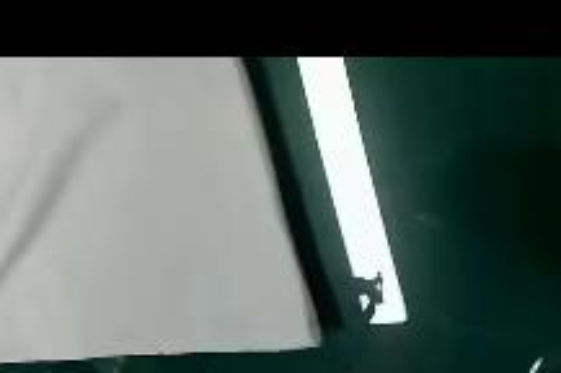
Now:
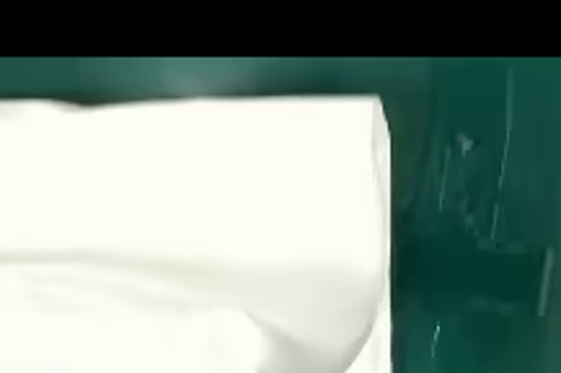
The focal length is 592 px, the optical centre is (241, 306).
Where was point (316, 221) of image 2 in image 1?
out of view
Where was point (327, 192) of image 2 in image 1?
out of view
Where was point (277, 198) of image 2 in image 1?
out of view
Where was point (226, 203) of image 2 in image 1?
out of view
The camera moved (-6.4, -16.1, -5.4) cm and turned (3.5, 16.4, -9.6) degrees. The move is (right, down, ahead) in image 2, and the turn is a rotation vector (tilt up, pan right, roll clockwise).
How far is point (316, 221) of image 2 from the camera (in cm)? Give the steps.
In image 1: out of view, so can't triangulate
Estimated depth ≈ 19.5 cm
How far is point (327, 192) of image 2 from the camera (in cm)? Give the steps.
In image 1: out of view, so can't triangulate
Estimated depth ≈ 19.5 cm
